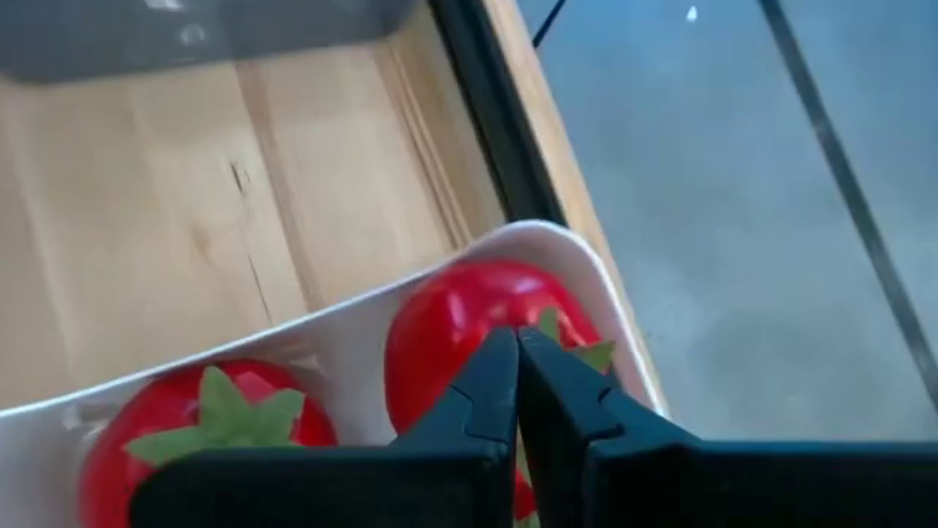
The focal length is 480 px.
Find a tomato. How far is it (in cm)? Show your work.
Position in the image: (487, 294)
Edges: (386, 367), (562, 287)
Span in the image = √((562 − 386)² + (367 − 287)²) = 193 px
Actual span ≈ 5.6 cm
Depth = focal length × actual span ÷ span in the image = 480 × 5.6 ÷ 193 = 13.9 cm
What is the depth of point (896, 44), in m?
1.542
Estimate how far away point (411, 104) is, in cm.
22.4
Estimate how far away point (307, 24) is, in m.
0.198
